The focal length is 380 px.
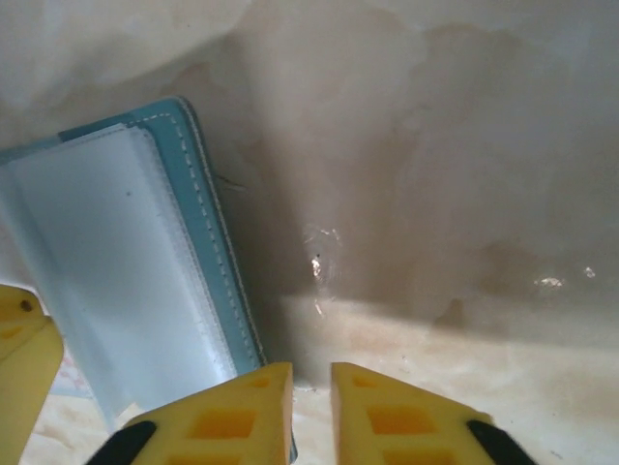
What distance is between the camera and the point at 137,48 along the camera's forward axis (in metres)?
0.098

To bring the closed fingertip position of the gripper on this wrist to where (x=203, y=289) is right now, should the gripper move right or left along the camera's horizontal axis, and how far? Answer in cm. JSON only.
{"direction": "left", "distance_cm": 2.9}

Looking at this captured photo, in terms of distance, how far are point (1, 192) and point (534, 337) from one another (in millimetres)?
157

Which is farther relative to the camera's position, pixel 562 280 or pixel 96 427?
pixel 96 427

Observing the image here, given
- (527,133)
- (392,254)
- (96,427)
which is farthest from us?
(96,427)

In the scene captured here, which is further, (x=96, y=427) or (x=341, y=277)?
(x=96, y=427)

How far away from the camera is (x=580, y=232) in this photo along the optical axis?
8.3 cm

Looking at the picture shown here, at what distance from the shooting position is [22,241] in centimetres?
12.0

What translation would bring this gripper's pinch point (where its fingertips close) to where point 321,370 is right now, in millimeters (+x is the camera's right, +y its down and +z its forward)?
(3, 8, 29)

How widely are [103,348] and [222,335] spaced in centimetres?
5.7

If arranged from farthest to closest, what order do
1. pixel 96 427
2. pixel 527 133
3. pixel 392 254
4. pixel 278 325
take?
pixel 96 427 → pixel 278 325 → pixel 392 254 → pixel 527 133

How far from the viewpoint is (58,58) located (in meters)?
0.107

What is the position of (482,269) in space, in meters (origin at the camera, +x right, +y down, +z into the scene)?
(0.042, 0.008, 0.093)

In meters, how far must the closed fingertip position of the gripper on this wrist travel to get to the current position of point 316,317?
0.024

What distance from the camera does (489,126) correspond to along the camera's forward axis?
0.264 ft

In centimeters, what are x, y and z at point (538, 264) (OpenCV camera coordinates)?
(5.4, 0.7, 8.9)

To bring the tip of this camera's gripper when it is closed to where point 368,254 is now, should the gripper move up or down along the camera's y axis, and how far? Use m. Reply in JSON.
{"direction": "up", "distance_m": 0.031}

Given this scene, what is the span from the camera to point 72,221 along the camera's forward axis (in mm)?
109

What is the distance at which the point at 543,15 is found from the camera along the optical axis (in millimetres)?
71

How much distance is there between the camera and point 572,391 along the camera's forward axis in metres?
0.098

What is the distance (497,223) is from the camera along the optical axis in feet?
0.288

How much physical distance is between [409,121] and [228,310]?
2.54 inches

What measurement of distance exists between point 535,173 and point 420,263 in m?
0.033

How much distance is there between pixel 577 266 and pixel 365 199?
0.167 feet

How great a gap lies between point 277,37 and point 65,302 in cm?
10.7

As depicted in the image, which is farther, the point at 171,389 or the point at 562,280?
the point at 171,389

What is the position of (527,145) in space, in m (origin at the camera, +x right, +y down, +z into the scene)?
(0.046, -0.019, 0.080)
